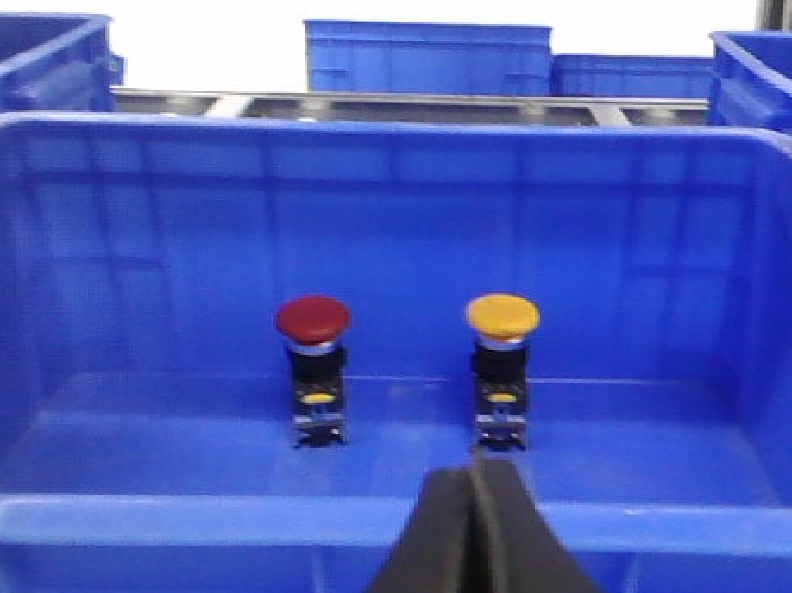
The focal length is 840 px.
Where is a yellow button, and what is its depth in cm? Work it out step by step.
Pixel: (501, 316)
Edge pixels: (466, 317), (539, 317)
Apparent span = 539 - 466 = 73 px
Real span: about 3.7 cm
Depth = focal length * real span / apparent span = 840 * 3.7 / 73 = 42.6 cm
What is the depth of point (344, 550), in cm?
18.3
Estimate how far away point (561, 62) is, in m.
1.480
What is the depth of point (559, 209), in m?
0.458
